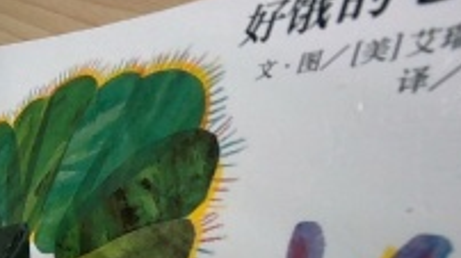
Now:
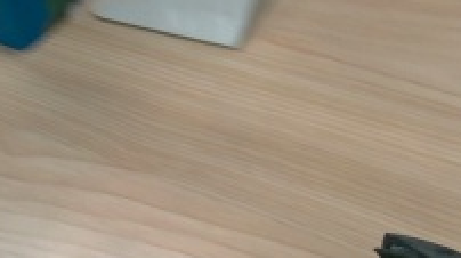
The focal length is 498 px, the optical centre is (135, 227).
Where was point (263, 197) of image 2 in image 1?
out of view
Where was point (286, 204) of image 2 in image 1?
out of view
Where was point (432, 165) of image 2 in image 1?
out of view
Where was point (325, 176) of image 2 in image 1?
out of view
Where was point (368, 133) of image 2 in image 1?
out of view
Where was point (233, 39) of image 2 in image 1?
out of view
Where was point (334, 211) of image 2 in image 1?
out of view
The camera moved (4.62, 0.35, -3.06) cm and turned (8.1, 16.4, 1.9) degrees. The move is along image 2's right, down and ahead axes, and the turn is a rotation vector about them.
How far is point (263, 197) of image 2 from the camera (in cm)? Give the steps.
Match in image 1: out of view, so can't triangulate
Estimated depth ≈ 17.7 cm
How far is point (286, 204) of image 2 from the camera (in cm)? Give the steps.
Match in image 1: out of view, so can't triangulate
Estimated depth ≈ 17.4 cm
